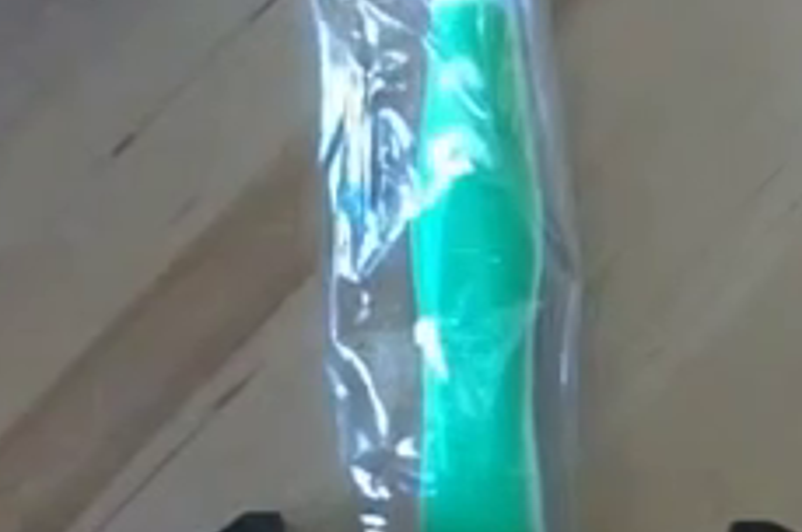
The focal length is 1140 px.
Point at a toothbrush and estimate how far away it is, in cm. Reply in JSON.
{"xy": [481, 201], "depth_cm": 9.9}
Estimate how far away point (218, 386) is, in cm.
10.0
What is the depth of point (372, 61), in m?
0.097
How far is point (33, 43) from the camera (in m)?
0.090
